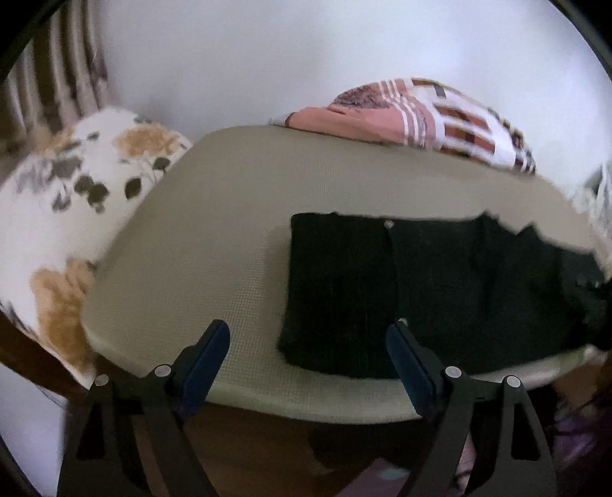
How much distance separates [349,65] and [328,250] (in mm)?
582

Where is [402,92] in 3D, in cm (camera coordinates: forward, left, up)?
(48.0, -25.6, 44.6)

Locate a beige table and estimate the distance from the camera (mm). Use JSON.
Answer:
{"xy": [214, 237], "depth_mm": 292}

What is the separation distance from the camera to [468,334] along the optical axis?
0.184 m

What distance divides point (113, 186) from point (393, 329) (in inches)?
19.24

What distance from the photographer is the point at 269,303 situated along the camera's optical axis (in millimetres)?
234

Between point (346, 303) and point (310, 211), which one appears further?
point (310, 211)

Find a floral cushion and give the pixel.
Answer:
(65,214)

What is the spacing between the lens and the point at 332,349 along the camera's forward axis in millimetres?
179

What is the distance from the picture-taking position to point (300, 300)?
0.195 m

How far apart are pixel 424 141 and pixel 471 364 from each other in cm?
44.7

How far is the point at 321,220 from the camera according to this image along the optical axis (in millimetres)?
242

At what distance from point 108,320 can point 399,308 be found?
0.337 meters

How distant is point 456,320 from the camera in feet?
0.632

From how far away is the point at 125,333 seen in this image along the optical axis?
20.4 cm

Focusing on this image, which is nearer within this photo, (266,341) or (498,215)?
(266,341)

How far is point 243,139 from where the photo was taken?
488 mm

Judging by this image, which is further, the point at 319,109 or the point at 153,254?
the point at 319,109

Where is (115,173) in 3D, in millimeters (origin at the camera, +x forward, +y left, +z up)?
(325, 377, 165)
